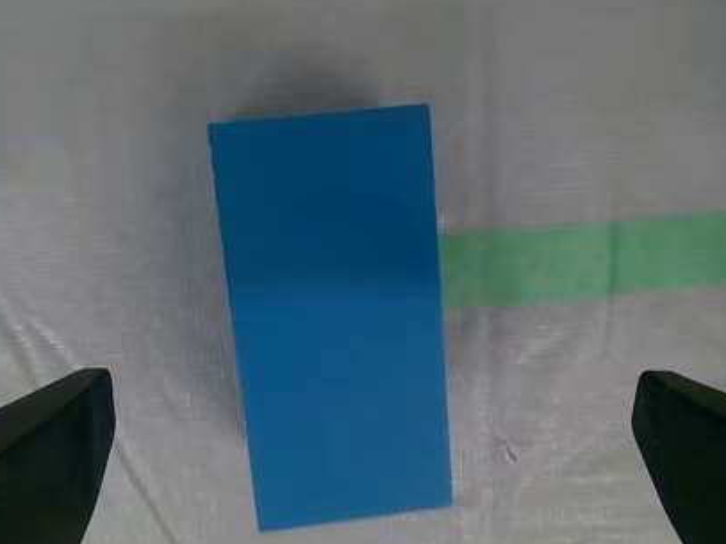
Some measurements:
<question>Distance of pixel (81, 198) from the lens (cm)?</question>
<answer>15 centimetres</answer>
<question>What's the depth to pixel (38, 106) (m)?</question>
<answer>0.15 metres</answer>
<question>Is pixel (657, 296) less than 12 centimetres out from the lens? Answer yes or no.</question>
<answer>no</answer>
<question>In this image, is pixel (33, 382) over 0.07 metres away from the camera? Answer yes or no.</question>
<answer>yes</answer>
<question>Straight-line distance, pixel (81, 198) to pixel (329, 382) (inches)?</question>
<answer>3 inches</answer>
